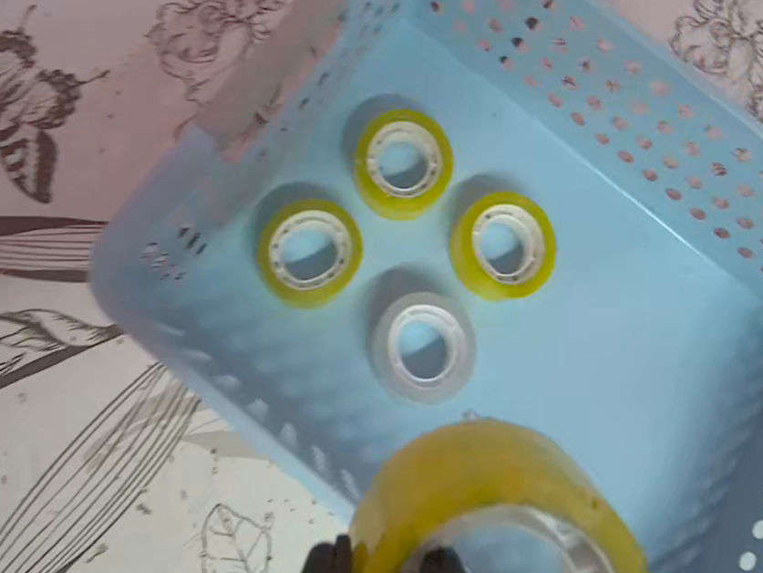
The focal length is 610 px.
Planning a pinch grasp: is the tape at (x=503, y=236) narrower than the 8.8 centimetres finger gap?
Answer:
Yes.
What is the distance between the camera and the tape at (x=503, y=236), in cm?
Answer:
31.0
